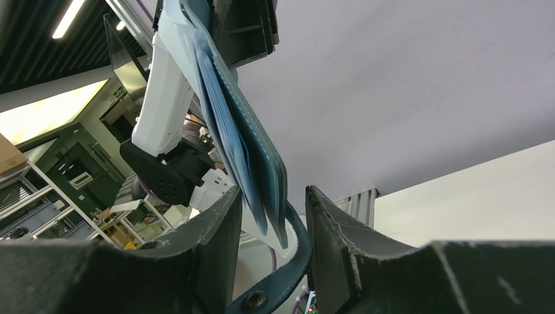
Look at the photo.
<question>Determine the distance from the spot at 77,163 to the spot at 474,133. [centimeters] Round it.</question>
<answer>Approximately 487 cm</answer>
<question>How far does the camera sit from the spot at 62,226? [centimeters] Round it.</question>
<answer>Approximately 305 cm</answer>
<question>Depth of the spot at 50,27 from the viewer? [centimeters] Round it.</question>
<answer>Approximately 277 cm</answer>
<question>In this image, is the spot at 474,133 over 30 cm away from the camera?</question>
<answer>Yes</answer>
